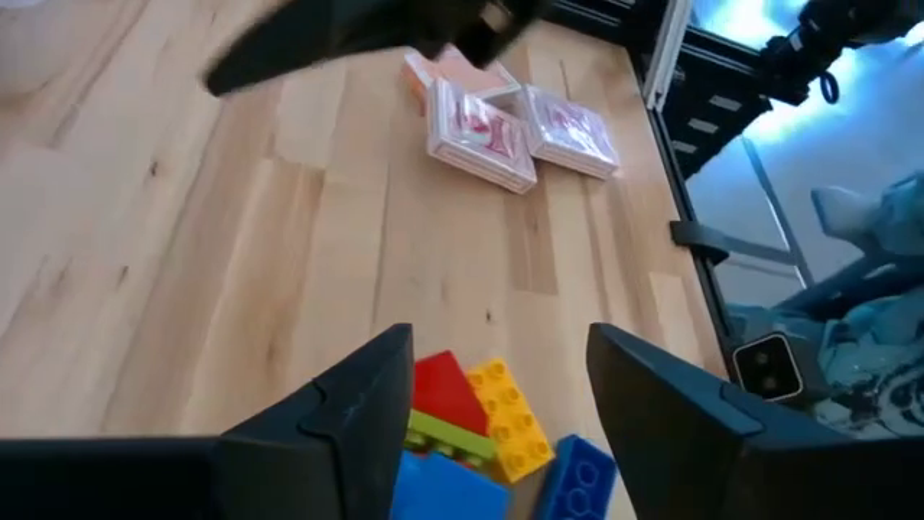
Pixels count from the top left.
fingertips → the blue brick at pixel (582, 471) - 193 mm
hand-cam up/down offset from the gripper axis to the yellow brick at pixel (524, 452) - Down: 129 mm
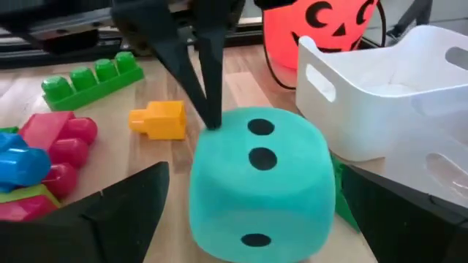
fingertips → the teal die at pixel (262, 181) - 12 mm
